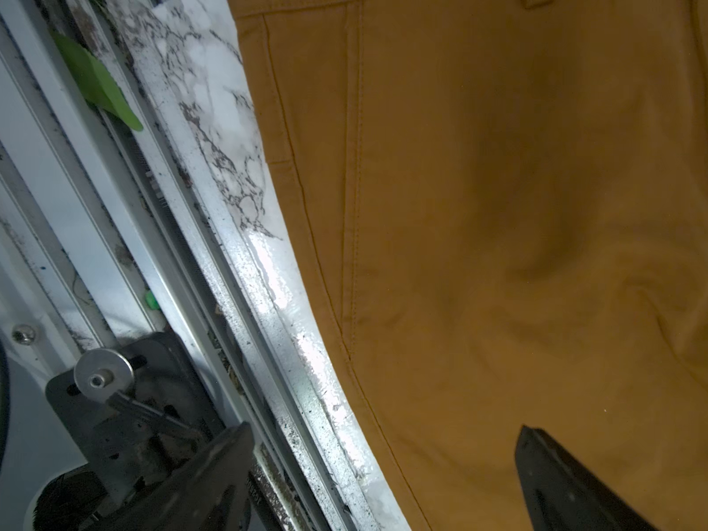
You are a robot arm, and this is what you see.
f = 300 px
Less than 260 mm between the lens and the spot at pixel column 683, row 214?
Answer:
Yes.
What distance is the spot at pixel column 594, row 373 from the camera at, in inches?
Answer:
6.5 in.
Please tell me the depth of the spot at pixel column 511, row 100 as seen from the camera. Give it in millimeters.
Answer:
144 mm.
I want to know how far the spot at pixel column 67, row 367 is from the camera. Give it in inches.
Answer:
7.0 in.
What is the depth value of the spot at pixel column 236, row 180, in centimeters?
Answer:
17.6 cm.
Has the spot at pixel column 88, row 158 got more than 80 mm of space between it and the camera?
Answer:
Yes.
